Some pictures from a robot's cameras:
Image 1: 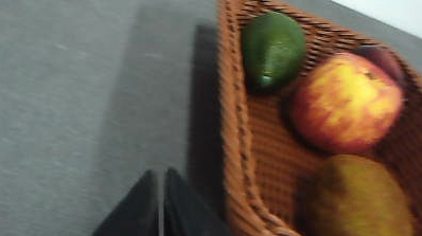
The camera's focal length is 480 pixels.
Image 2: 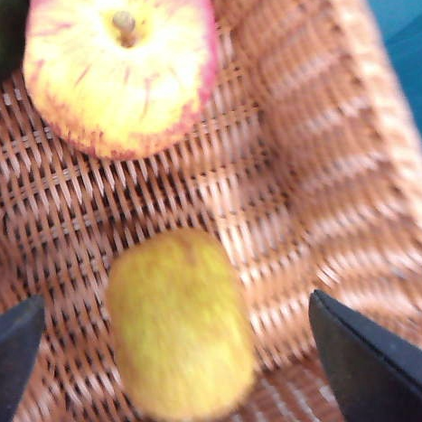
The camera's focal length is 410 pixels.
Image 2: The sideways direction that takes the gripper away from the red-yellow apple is right.
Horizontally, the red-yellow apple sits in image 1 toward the right.
